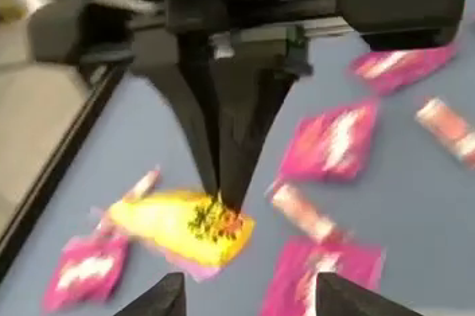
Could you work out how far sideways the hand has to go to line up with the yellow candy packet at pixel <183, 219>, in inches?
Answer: Left by 0.9 in.
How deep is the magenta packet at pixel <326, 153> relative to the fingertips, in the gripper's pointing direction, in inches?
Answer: 10.7 in.
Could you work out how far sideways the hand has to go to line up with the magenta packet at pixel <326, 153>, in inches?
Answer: Right by 3.4 in.
